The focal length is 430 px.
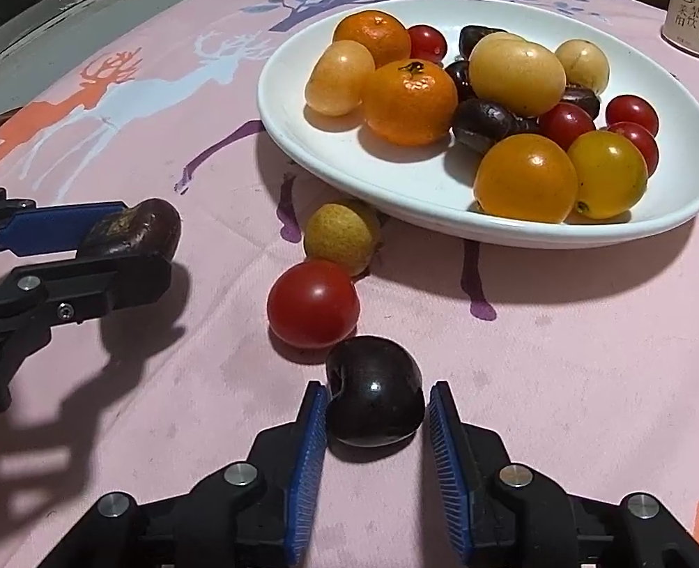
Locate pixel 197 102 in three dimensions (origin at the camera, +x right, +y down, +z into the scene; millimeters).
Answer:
(-109, -127, 270)

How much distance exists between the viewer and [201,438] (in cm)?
13.0

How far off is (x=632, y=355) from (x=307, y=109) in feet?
0.643

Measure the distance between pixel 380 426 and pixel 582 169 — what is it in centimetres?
12.1

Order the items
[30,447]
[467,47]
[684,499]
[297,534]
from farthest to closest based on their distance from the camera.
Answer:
[467,47] → [30,447] → [684,499] → [297,534]

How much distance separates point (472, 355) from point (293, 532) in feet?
0.299

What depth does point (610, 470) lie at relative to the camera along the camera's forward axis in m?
0.108

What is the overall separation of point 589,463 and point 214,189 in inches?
7.92

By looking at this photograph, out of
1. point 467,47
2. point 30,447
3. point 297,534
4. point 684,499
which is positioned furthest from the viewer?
point 467,47

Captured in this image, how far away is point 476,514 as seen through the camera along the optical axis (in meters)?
0.070

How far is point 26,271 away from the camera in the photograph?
0.314 feet

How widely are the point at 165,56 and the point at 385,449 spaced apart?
0.382 metres

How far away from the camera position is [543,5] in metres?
0.371

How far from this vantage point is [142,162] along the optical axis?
0.759ft

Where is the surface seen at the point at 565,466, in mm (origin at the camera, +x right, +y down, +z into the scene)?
(66, 57, 112)

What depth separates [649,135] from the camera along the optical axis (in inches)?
6.10

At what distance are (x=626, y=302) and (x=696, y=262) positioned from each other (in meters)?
0.056

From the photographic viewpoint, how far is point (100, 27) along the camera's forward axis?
1019 mm

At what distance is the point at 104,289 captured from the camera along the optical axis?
0.112 meters

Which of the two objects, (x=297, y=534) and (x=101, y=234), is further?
(x=101, y=234)

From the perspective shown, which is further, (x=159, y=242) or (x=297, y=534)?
(x=159, y=242)

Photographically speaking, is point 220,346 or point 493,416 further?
point 220,346

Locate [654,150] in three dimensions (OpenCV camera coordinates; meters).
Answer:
(0.140, -0.063, 0.155)
